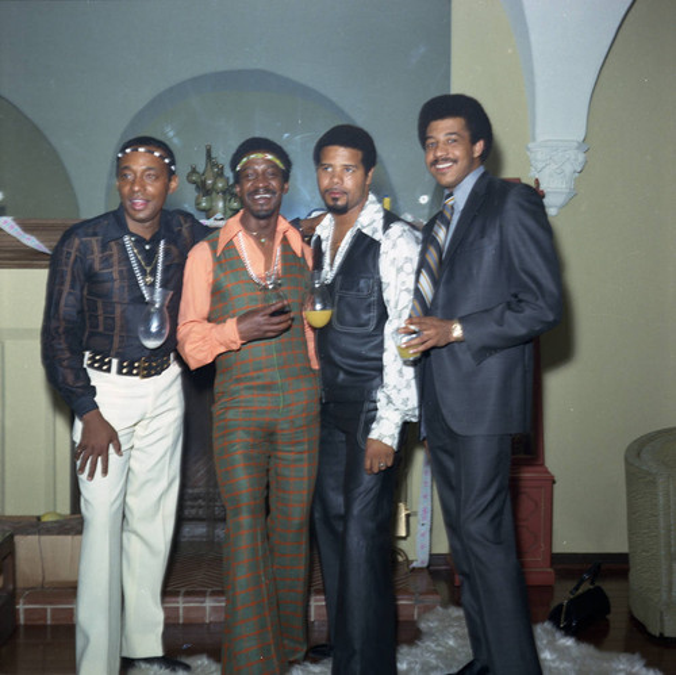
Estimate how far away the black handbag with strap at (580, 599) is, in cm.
336.9
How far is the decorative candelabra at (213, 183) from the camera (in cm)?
423.4
